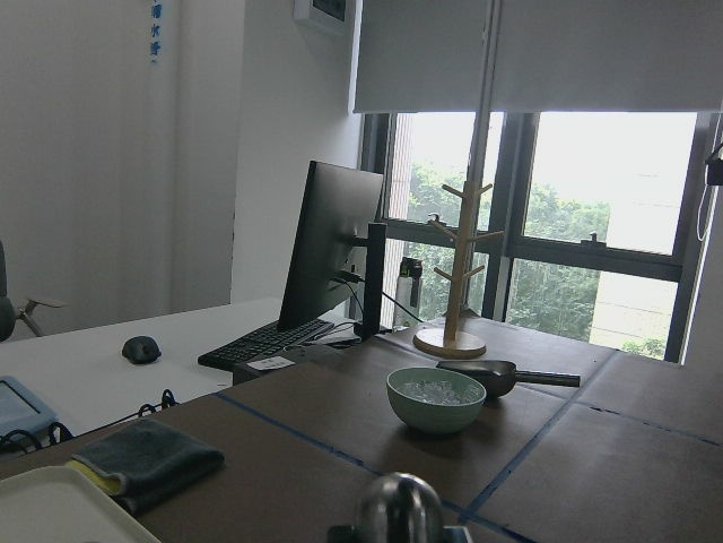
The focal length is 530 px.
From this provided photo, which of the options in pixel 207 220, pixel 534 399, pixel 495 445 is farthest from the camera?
pixel 207 220

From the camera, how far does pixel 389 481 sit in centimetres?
16.4

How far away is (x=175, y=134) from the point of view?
2483 millimetres

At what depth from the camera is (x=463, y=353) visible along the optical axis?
1.04 metres

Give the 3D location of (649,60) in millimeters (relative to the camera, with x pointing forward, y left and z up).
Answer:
(2190, -1200, 895)

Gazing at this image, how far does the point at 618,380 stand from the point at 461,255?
14.81 inches

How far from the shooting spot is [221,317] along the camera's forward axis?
1.54 metres

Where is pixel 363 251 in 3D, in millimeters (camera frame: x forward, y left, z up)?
(1319, -3, 57)

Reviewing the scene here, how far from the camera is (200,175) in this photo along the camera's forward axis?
2440 millimetres

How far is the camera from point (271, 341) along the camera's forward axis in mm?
1297

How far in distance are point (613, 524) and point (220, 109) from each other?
2.23 metres

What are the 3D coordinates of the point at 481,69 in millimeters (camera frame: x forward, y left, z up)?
(1302, -297, 508)

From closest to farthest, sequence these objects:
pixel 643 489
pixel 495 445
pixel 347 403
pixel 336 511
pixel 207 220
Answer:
pixel 336 511 → pixel 643 489 → pixel 495 445 → pixel 347 403 → pixel 207 220

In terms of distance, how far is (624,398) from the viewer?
89.0 centimetres

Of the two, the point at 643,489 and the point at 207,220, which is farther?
the point at 207,220

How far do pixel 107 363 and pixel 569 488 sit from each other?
3.057 feet

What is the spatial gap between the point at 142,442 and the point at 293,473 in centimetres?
16.9

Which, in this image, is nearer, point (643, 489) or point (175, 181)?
point (643, 489)

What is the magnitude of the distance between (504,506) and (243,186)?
2073 mm

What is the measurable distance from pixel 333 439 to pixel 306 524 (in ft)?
0.55

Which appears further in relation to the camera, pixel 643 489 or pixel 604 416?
pixel 604 416

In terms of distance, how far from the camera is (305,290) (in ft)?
3.33

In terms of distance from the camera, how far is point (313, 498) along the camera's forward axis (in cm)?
53.4
